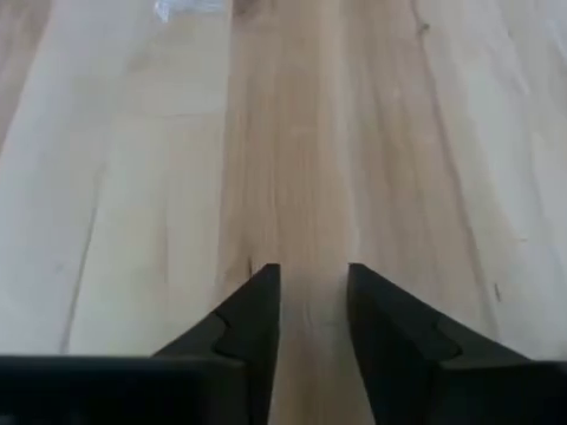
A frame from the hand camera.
[INFO] nearer item, the point at (x=206, y=53) vs the point at (x=18, y=230): point at (x=18, y=230)
[INFO] range to the point at (x=234, y=218) (centimetres): 12.2
[INFO] depth to the point at (x=209, y=96) (centimetres): 14.4
[INFO] extra depth of the point at (x=415, y=18) over the point at (x=45, y=291) (centimetres): 3.6
[INFO] camera depth of the point at (x=147, y=58) (centimetres): 15.5
[INFO] the point at (x=209, y=96) → the point at (x=206, y=53) length (centimetres): 2.2
